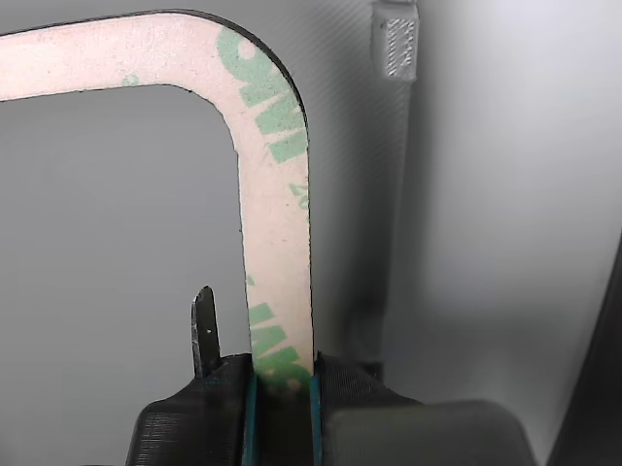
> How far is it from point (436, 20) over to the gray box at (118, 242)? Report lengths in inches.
4.2 inches.
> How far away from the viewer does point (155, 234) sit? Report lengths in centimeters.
17.0 centimeters.
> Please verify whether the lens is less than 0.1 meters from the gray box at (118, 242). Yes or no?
No.
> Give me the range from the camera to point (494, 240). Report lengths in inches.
8.3 inches.
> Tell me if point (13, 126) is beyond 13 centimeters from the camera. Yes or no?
Yes.
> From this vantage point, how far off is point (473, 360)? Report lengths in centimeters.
23.4 centimeters.
